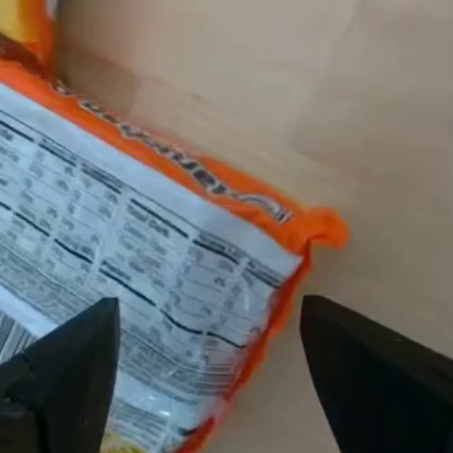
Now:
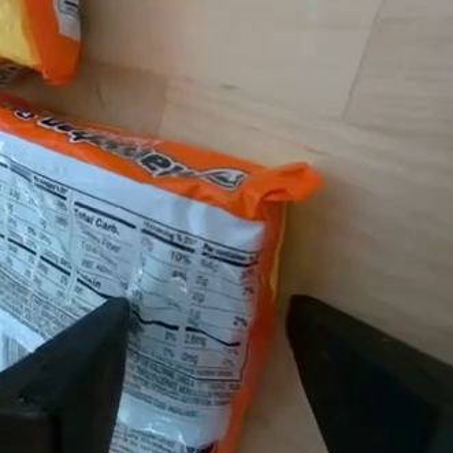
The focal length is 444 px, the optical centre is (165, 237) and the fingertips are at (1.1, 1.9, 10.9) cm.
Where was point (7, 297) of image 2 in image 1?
[4, 271]
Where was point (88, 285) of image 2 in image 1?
[115, 277]
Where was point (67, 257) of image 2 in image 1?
[94, 247]
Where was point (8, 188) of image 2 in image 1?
[29, 162]
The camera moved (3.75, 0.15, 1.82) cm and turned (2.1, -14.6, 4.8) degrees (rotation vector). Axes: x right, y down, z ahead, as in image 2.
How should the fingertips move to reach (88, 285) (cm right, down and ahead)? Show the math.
Match in image 1: (115, 277)
Lens distortion: small
With the camera's turn undone = (115, 277) rotated by (-2.1, 14.6, -4.8) degrees = (233, 293)
Shift in x = 233 - 88 = 145 px
Pixels from centre = 233 - 165 = 68 px
Depth = (focal length × move right - pixels from centre × move ahead) / shift = (444 × 3.75 - 68 × 1.82) / 145 = (1665 - 123.76) / 145 = 1541.24 / 145 = 10.6 cm
Right of the camera = (x - centre x) × depth / focal length = (88 - 165) × 10.6 / 444 = -1.8 cm
Down from the camera = (y - centre y) × depth / focal length = (285 - 237) × 10.6 / 444 = 1.1 cm
Offset = (right, down, depth) - fingertips = (-1.8, 1.1, 10.6) - (1.1, 1.9, 10.9) = (-2.9, -0.8, -0.3) cm
Is that point where the fingertips would close? maybe
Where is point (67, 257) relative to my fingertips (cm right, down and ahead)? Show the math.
Match in image 1: (94, 247)
Lens distortion: small
With the camera's turn undone = (94, 247) rotated by (-2.1, 14.6, -4.8) degrees = (209, 264)
Shift in x = 209 - 67 = 142 px
Pixels from centre = 209 - 165 = 44 px
Depth = (focal length × move right - pixels from centre × move ahead) / shift = (444 × 3.75 - 44 × 1.82) / 142 = (1665 - 80.08) / 142 = 1584.92 / 142 = 11.2 cm
Right of the camera = (x - centre x) × depth / focal length = (67 - 165) × 11.2 / 444 = -2.5 cm
Down from the camera = (y - centre y) × depth / focal length = (257 - 237) × 11.2 / 444 = 0.5 cm
Offset = (right, down, depth) - fingertips = (-2.5, 0.5, 11.2) - (1.1, 1.9, 10.9) = (-3.6, -1.4, 0.3) cm
Is that point where the fingertips would close? maybe
